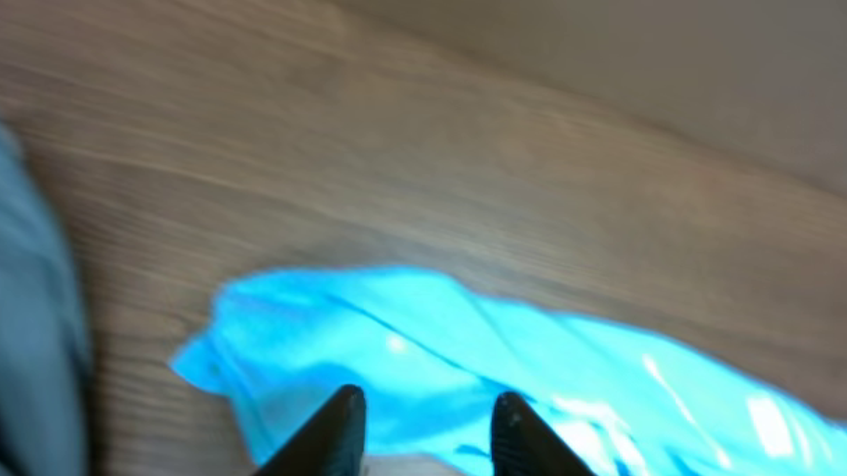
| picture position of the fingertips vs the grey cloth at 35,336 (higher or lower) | lower |
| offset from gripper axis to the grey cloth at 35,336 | 17.5 centimetres to the left, then 4.9 centimetres down |
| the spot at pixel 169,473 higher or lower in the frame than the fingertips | lower |
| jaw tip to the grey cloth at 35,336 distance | 20.2 centimetres |
